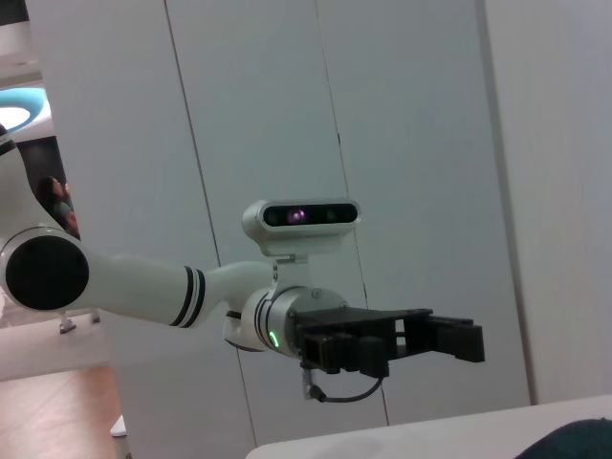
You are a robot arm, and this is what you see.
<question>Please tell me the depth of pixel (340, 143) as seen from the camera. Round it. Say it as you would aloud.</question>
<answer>One hundred forty-two centimetres.</answer>
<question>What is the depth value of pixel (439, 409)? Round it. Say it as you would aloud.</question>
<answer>One hundred fifty-one centimetres.</answer>
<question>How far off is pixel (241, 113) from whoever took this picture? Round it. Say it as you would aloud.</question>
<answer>One hundred forty-four centimetres.</answer>
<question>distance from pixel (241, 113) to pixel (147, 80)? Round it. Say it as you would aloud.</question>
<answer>Twenty-five centimetres.</answer>
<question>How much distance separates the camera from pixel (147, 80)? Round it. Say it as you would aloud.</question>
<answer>One hundred forty-five centimetres.</answer>
